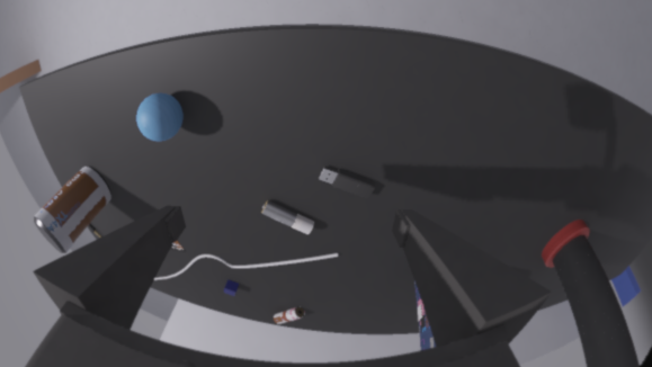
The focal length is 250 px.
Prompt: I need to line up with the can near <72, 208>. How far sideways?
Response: My estimate is 28.8 cm to the left.

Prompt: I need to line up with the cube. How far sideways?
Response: My estimate is 10.6 cm to the left.

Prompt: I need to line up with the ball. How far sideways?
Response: My estimate is 9.9 cm to the left.

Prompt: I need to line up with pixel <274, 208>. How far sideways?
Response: My estimate is 2.0 cm to the left.

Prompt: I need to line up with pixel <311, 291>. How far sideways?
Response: My estimate is 1.9 cm to the right.

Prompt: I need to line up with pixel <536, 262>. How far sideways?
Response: My estimate is 38.0 cm to the right.

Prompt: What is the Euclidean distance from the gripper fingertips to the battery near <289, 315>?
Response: Close to 35.1 cm.

